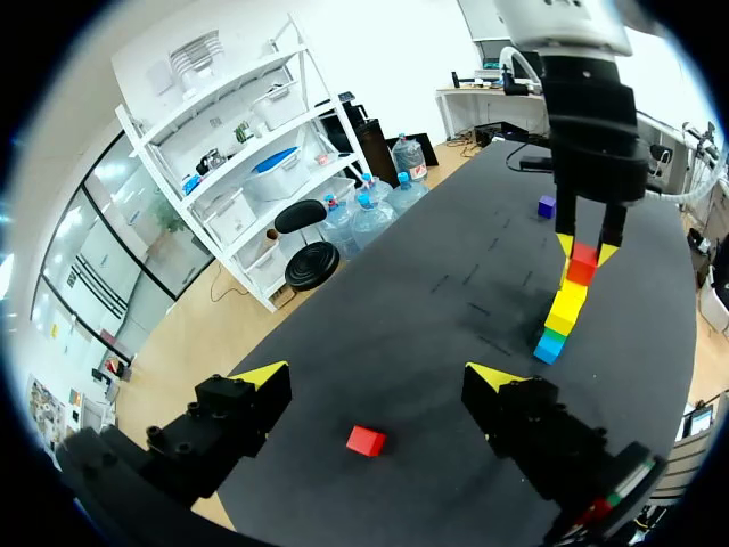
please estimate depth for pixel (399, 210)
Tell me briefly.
Estimated at 131 cm.

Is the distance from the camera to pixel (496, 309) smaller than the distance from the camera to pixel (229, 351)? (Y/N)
Y

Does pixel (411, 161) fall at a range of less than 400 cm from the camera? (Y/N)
Y

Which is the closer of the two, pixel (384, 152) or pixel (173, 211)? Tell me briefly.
Pixel (384, 152), it seems.

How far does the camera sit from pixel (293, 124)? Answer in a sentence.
Its depth is about 115 cm.

